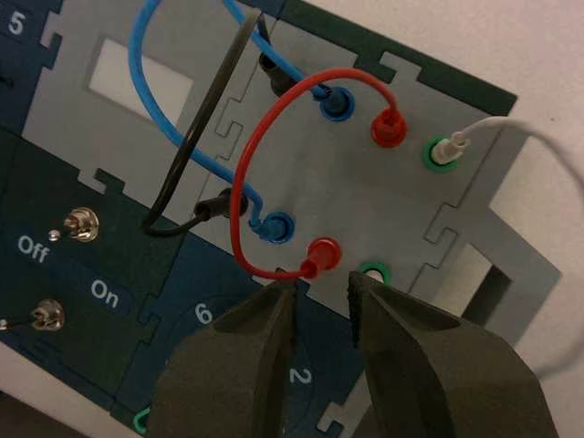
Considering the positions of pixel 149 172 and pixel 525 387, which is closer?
pixel 525 387

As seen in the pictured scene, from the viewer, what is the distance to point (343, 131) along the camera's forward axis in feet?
0.527

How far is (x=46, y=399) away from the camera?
0.327 meters

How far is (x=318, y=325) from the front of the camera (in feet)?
0.567

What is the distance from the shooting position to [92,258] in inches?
7.72

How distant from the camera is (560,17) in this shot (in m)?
0.208

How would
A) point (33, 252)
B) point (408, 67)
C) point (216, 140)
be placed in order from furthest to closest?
1. point (33, 252)
2. point (216, 140)
3. point (408, 67)

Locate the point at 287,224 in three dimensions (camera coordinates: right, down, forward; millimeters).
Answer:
(-2, 2, 168)

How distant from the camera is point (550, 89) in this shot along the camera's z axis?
214 mm

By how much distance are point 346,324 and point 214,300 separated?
62mm

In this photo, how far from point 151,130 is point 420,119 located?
11.9 cm

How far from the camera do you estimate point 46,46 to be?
0.189m

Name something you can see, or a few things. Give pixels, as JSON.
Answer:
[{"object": "light grey wire panel", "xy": [355, 192]}]

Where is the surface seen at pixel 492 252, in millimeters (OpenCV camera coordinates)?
(80, 13, 153)

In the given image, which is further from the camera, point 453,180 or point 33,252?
point 33,252

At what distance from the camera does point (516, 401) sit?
69 millimetres

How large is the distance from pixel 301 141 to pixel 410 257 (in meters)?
0.067

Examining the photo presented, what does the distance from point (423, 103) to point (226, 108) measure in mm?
83
